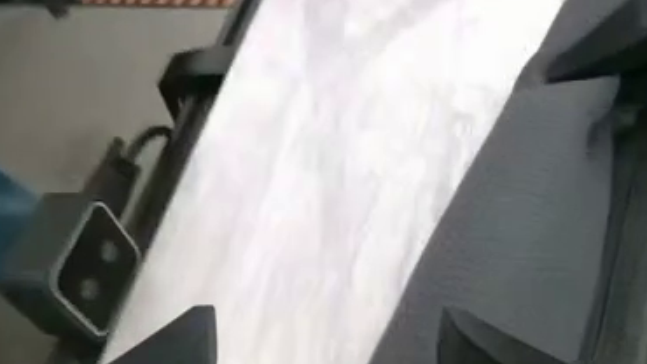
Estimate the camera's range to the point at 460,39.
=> About 32.8cm
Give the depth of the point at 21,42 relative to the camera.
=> About 181.8cm
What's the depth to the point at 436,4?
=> About 35.3cm
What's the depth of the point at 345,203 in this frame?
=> About 26.0cm
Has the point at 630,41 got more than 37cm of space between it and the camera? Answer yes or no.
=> No
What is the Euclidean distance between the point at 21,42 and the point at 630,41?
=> About 198.7cm
